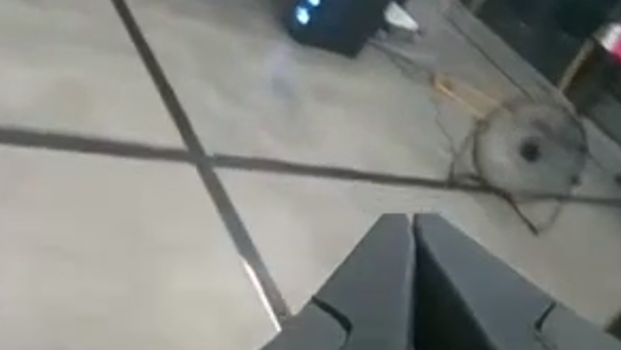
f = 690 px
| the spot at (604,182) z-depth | 4.61 m. |
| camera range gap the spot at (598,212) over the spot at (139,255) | 2.15 m. |
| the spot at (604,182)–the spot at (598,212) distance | 0.62 m. |
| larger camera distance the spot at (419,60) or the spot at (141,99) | The spot at (419,60). |
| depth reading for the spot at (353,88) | 3.67 m. |
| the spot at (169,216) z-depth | 2.11 m. |
